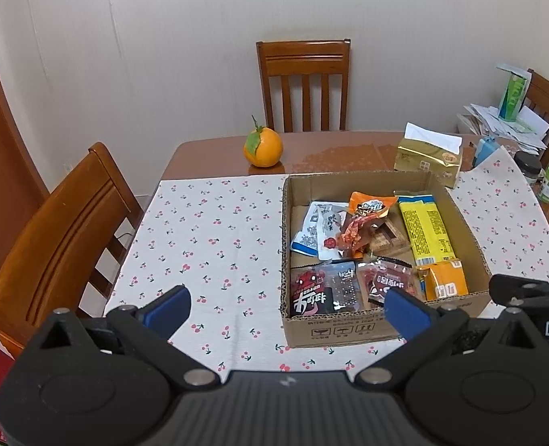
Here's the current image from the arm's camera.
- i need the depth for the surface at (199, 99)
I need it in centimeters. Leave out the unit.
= 128.0
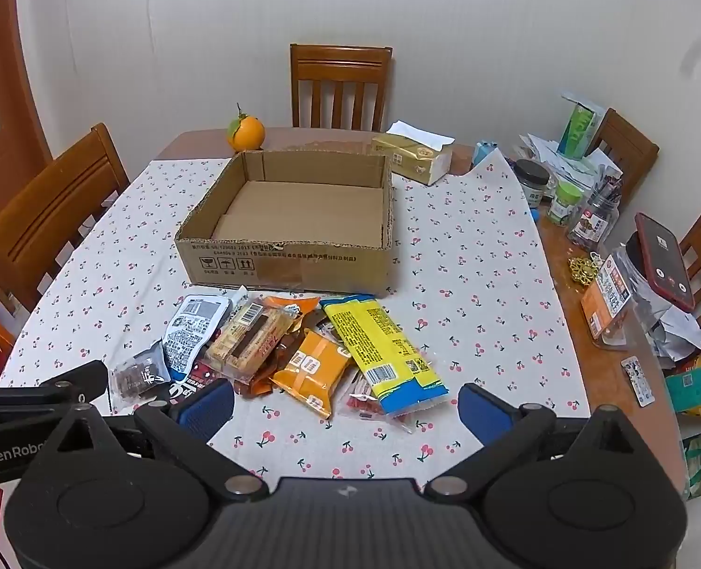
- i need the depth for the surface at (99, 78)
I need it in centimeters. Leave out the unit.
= 115.5
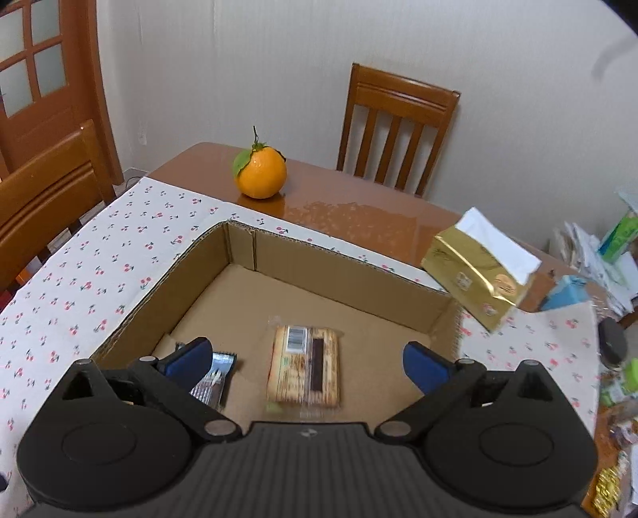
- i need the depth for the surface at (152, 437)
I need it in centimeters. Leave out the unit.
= 4.8
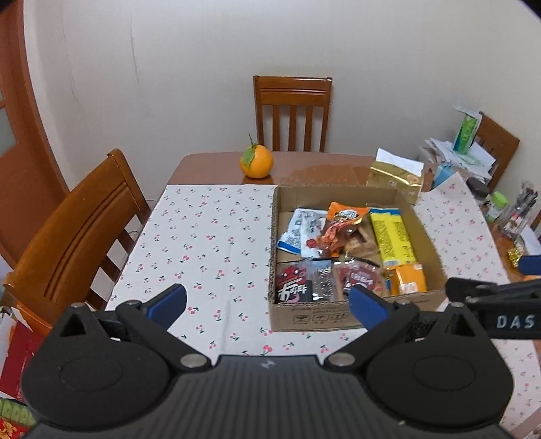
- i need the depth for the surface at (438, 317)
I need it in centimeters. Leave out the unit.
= 7.5
